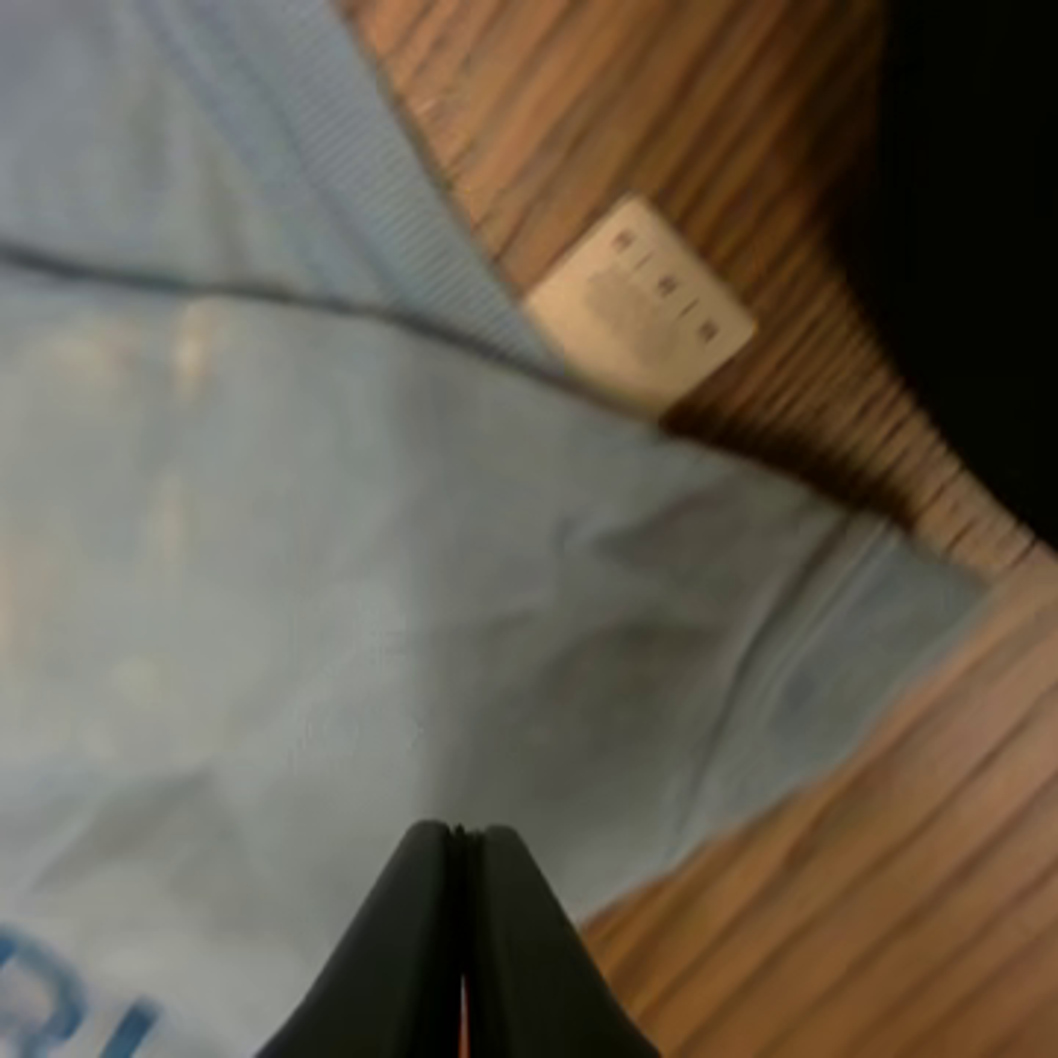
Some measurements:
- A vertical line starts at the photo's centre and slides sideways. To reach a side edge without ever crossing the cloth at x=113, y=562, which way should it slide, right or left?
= right
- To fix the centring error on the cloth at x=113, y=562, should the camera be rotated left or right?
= left
